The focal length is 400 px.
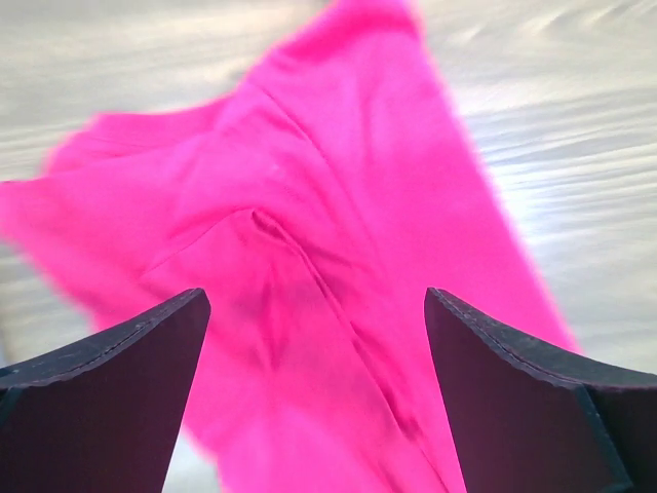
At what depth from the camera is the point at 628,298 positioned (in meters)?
0.25

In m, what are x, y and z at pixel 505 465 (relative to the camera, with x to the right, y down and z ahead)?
(0.036, 0.044, 0.083)

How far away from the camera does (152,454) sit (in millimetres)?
103

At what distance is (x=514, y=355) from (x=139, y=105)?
0.754 ft

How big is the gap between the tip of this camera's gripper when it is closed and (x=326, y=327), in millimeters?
94

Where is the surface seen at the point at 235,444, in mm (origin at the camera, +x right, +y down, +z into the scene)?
(-58, 115, 240)

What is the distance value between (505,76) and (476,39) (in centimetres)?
2.8

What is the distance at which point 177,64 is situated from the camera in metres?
0.23

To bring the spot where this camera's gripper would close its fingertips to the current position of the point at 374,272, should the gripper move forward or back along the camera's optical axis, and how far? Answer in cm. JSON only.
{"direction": "forward", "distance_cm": 8.9}

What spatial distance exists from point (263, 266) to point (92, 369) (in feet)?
0.52

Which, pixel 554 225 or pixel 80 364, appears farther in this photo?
pixel 554 225

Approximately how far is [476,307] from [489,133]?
106mm

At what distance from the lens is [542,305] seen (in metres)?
0.25

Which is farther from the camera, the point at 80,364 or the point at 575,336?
the point at 575,336

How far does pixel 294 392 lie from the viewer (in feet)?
0.79

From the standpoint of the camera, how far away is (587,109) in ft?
0.80

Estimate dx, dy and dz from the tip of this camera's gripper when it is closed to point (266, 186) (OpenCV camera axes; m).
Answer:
(-0.032, -0.055, 0.084)

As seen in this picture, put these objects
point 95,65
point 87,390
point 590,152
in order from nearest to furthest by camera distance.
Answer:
point 87,390
point 95,65
point 590,152

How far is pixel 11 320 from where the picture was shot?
0.23m

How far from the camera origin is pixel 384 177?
0.24 meters

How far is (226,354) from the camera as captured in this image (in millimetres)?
236

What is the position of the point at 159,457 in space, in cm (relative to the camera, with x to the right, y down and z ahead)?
(-4.7, 5.6, 10.8)

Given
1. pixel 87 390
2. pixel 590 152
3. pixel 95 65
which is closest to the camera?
pixel 87 390

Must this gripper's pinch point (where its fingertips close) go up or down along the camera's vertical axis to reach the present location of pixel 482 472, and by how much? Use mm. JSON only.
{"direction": "down", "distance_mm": 36}

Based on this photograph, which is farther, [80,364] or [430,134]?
[430,134]

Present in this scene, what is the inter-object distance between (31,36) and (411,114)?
8.51 inches

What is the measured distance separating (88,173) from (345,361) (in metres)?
0.18
